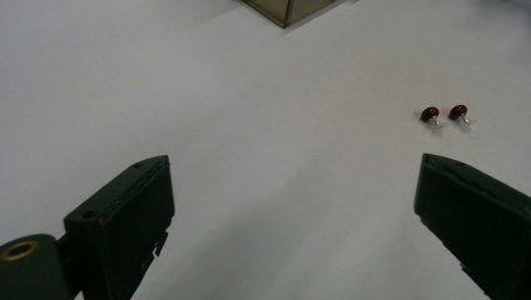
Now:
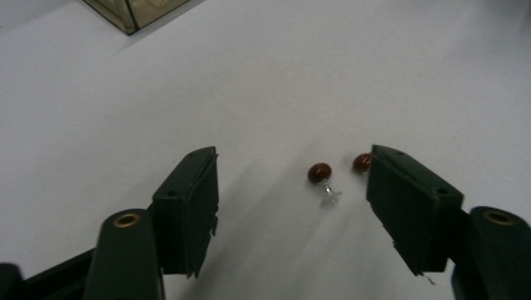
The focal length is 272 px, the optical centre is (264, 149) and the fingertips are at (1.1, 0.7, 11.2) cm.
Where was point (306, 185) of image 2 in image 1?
[420, 120]
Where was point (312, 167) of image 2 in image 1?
[425, 109]
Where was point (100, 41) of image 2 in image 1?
[264, 31]
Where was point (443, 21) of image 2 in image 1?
[501, 36]
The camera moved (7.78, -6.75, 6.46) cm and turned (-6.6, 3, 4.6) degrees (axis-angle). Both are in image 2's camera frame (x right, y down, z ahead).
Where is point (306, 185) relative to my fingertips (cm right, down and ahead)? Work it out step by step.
Match in image 1: (420, 120)
Lens distortion: small
Without the rotation = (420, 120) rotated by (6.6, -3, -4.6) degrees = (401, 77)
Parallax in y = 77 - 185 = -108 px
Pixels from centre = 77 - 149 = -72 px
Depth = (focal length * move down - pixels from centre * move ahead) / parallax = (272 * (-6.75) - (-72) * 6.46) / (-108) = (-1836 - (-465.12)) / (-108) = -1370.88 / (-108) = 12.7 cm
Right of the camera = (x - centre x) * depth / focal length = (306 - 264) * 12.7 / 272 = 2.0 cm
Down from the camera = (y - centre y) * depth / focal length = (185 - 149) * 12.7 / 272 = 1.7 cm
From the fingertips = (right, down, depth) - fingertips = (2.0, 1.7, 12.7) - (1.1, 0.7, 11.2) = (0.9, 1.0, 1.5) cm
Between the fingers? maybe
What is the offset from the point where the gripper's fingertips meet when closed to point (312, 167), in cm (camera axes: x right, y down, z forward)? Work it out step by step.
Match in image 1: (425, 109)
Lens distortion: small
Without the rotation = (425, 109) rotated by (6.6, -3, -4.6) degrees = (405, 66)
Parallax in y = 66 - 167 = -101 px
Pixels from centre = 66 - 149 = -83 px
Depth = (focal length * move down - pixels from centre * move ahead) / parallax = (272 * (-6.75) - (-83) * 6.46) / (-101) = (-1836 - (-536.18)) / (-101) = -1299.82 / (-101) = 12.9 cm
Right of the camera = (x - centre x) * depth / focal length = (312 - 264) * 12.9 / 272 = 2.3 cm
Down from the camera = (y - centre y) * depth / focal length = (167 - 149) * 12.9 / 272 = 0.9 cm
From the fingertips = (right, down, depth) - fingertips = (2.3, 0.9, 12.9) - (1.1, 0.7, 11.2) = (1.2, 0.2, 1.7) cm
Between the fingers? no
